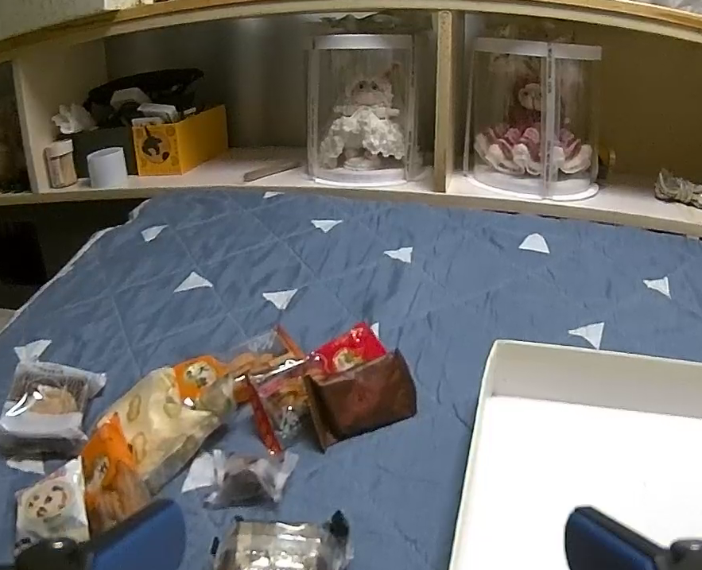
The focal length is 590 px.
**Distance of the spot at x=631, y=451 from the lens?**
395mm

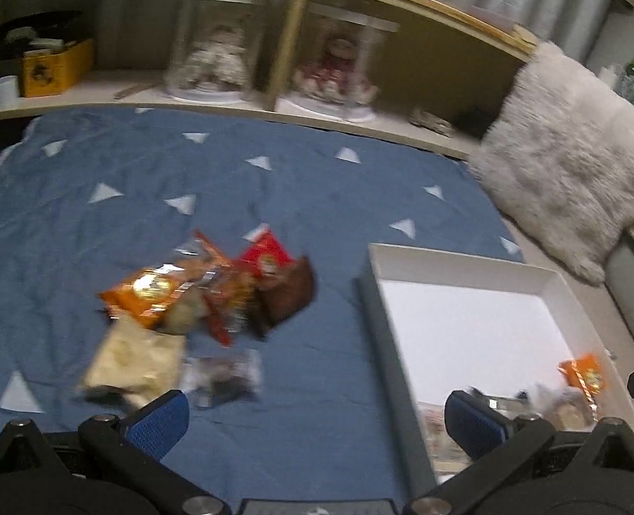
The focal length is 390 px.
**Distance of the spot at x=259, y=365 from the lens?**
330mm

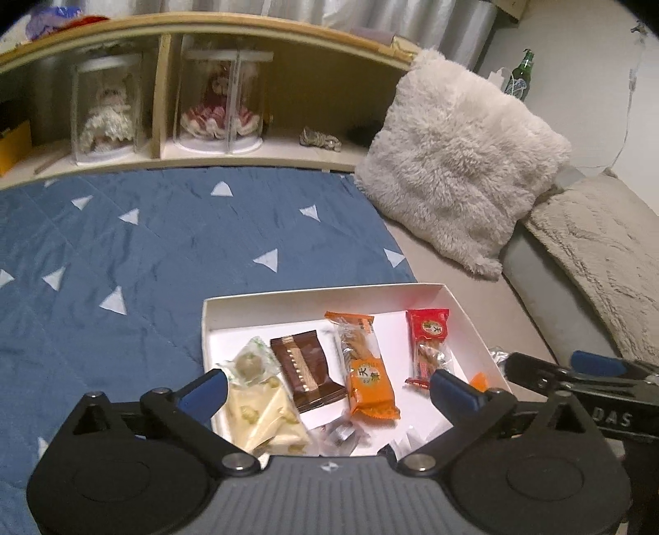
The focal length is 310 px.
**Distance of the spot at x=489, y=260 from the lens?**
546mm

